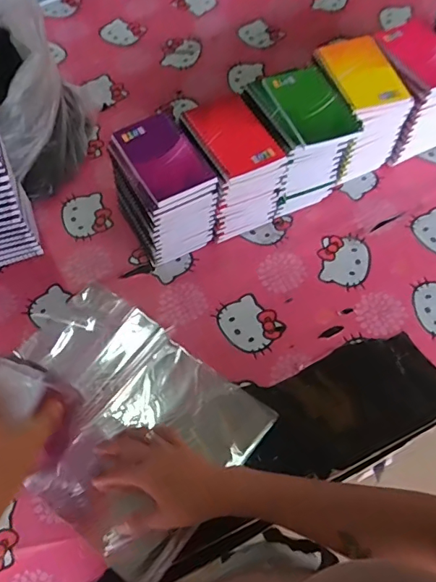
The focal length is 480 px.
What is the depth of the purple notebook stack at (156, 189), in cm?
64.0
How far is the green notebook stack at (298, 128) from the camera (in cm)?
67.2
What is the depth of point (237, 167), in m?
0.611
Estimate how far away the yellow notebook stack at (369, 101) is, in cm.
69.1
